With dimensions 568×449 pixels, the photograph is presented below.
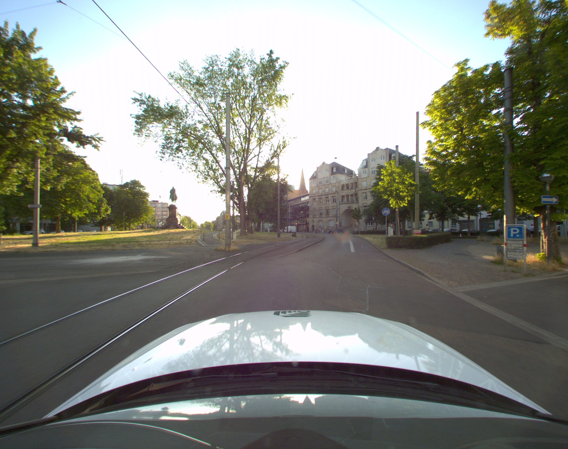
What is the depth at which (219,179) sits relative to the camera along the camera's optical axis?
36.5 m

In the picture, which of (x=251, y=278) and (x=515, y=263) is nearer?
(x=251, y=278)

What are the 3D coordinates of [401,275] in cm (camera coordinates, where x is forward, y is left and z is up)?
(763, -402, -171)

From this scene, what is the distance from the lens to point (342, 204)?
76.1m

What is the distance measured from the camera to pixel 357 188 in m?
72.2

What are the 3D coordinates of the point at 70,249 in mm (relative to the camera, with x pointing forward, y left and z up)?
(16807, 15552, -1846)

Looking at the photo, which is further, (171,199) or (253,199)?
(171,199)

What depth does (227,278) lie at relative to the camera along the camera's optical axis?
7184 mm

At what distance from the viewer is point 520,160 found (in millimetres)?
9098

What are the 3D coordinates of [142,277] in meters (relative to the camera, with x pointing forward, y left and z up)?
(7.41, 4.59, -1.71)

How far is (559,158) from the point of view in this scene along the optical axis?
8.22 meters

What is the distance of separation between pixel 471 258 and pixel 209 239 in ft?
73.9

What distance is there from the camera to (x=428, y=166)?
41.2 feet

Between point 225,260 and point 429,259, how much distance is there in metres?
10.5

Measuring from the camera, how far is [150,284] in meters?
6.54

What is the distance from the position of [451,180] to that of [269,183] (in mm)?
23945

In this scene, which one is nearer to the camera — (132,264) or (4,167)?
(132,264)

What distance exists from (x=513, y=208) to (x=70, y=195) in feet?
167

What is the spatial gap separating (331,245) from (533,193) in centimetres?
1357

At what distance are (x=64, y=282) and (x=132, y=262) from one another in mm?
3679

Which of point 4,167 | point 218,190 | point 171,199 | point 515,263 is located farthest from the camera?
point 171,199

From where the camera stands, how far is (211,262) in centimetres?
1095

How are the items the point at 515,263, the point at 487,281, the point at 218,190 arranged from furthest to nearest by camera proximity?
the point at 218,190, the point at 515,263, the point at 487,281
